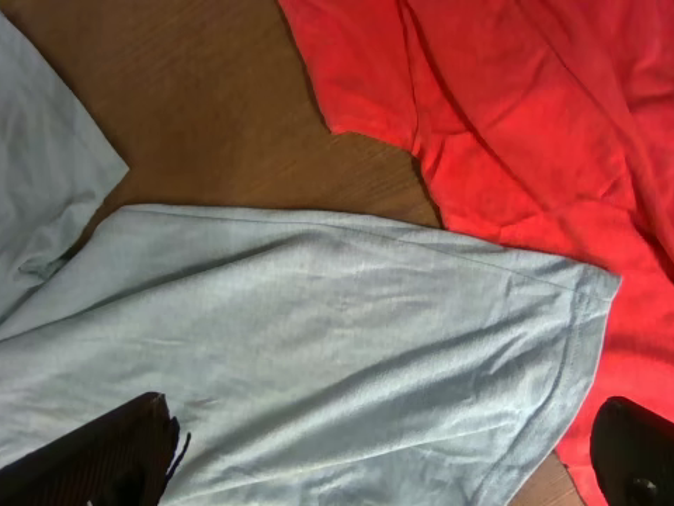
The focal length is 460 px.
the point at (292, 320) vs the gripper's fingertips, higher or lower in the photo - Higher
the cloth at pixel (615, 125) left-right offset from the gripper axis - Right 0.15 m
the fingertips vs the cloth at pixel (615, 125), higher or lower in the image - Lower
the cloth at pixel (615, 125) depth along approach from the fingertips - 0.22 m
